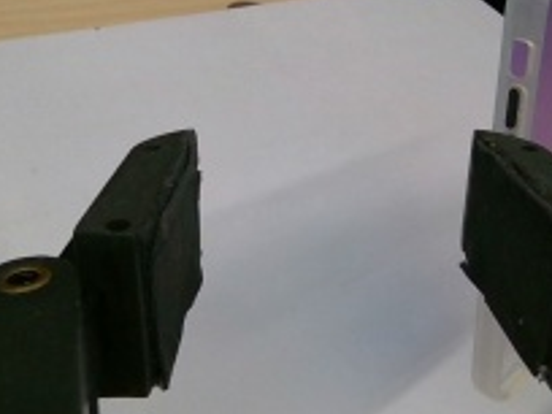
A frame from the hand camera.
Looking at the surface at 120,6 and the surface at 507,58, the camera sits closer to the surface at 507,58.
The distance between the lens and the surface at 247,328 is 27.7 centimetres.
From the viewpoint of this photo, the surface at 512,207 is 8.8 centimetres away.
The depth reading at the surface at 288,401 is 25.8 centimetres.
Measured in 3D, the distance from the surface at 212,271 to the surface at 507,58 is 18.9 centimetres.
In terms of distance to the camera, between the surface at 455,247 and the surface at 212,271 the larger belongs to the surface at 455,247.
